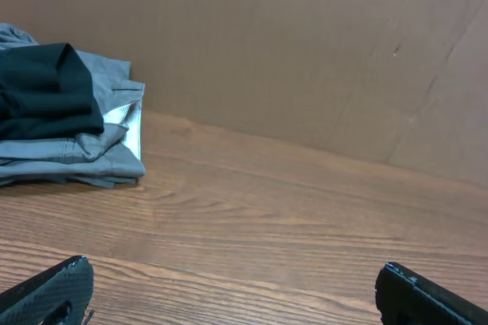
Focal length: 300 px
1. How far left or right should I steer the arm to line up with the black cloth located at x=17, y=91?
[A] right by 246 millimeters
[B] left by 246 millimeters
[B] left by 246 millimeters
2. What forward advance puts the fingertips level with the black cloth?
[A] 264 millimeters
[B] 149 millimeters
[A] 264 millimeters
